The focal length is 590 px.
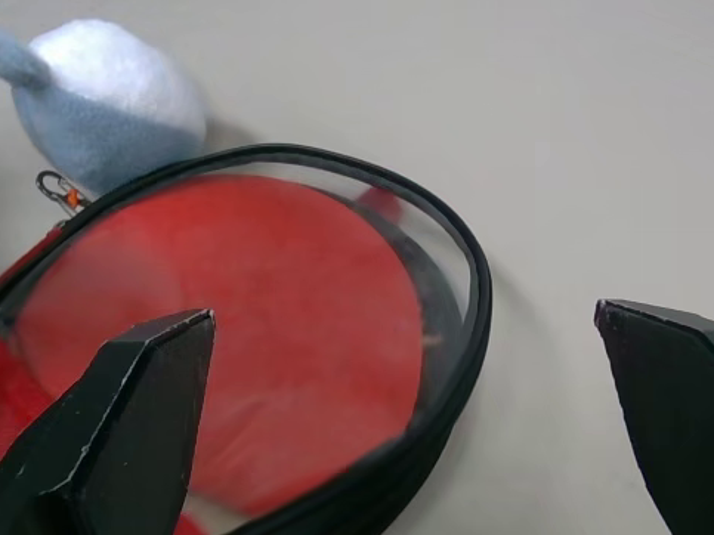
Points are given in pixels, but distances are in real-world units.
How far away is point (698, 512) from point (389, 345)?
0.445ft

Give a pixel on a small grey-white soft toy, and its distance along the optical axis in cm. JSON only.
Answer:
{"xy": [110, 98], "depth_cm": 22.9}

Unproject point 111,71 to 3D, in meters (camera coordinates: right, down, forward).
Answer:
(-0.099, -0.079, 0.230)

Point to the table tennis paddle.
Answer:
(250,334)

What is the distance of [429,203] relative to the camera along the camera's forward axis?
0.260 m

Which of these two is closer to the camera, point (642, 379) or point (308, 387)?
point (642, 379)

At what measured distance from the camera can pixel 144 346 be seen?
0.251 feet

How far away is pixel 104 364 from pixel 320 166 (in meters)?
0.210

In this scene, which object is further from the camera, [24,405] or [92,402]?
[24,405]

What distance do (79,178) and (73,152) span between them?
12 millimetres

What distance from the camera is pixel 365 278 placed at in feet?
0.734

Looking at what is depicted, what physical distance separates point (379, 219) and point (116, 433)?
19.5 cm

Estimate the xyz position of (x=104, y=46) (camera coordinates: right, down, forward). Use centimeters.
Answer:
(-10.3, -9.0, 23.3)

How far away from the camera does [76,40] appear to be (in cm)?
22.9

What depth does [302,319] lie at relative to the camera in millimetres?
212

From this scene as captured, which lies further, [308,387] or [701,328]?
[308,387]

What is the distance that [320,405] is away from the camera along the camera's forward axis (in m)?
0.193

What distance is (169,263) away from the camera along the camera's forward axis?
219 mm

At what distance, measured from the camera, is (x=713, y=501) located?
73 millimetres
